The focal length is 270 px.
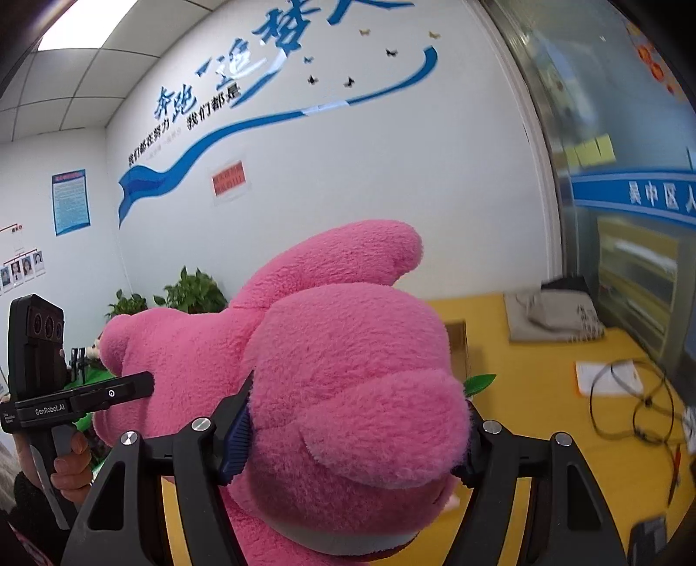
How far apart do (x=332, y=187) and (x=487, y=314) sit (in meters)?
0.733

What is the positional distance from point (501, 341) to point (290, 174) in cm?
99.2

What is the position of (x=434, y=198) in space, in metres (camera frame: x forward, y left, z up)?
(0.878, -0.315, 0.371)

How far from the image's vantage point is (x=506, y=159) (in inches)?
28.56

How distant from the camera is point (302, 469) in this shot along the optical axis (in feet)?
0.240

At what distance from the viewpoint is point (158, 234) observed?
4.907 feet

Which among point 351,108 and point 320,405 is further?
point 351,108

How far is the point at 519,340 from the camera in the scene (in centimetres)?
58.9

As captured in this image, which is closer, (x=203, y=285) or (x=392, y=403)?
(x=392, y=403)

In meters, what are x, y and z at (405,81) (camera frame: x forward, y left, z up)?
(0.733, -0.221, 0.817)

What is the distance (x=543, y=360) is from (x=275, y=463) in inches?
24.98

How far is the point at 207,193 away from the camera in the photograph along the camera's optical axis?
122.3cm

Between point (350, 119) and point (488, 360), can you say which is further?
point (350, 119)

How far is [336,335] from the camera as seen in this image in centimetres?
8.9

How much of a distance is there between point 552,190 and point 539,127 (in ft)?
0.773

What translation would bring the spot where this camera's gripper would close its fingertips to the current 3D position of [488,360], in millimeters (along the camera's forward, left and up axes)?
(438, -337, -99)

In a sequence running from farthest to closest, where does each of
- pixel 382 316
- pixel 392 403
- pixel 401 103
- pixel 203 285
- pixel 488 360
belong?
pixel 203 285 > pixel 401 103 > pixel 488 360 > pixel 382 316 > pixel 392 403

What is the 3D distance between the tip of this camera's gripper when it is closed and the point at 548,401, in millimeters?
478

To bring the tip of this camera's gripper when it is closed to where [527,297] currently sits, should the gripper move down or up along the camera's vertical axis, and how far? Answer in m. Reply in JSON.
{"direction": "up", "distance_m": 0.054}

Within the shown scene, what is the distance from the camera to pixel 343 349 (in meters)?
0.086

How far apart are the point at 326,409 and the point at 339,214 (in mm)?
1025

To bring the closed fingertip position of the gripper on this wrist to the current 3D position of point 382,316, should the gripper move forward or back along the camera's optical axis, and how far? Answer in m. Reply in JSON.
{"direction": "back", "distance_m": 0.034}

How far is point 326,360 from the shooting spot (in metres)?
0.085

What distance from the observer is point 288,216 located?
3.638ft

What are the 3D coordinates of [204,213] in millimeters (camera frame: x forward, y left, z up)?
(1277, 769, 488)

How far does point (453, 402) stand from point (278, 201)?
3.850ft

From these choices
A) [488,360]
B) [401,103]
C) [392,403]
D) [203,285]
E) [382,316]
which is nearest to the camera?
[392,403]
